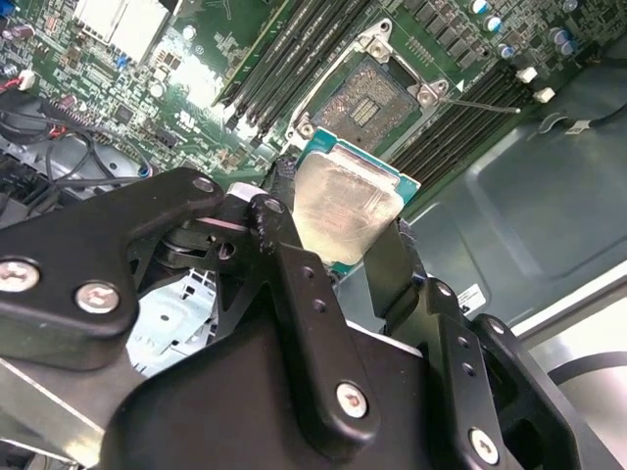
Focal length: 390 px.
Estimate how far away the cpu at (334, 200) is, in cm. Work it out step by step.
Actual size ≈ 4.1 cm
Edge pixels: (294, 175), (382, 230)
Size in the image = sqrt((382 - 294)^2 + (230 - 175)^2) = 104 px
Depth = focal length * actual size / size in the image = 390 * 4.1 / 104 = 15.4 cm
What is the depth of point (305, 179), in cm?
14.0
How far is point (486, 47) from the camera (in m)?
0.249
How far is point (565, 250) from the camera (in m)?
0.199
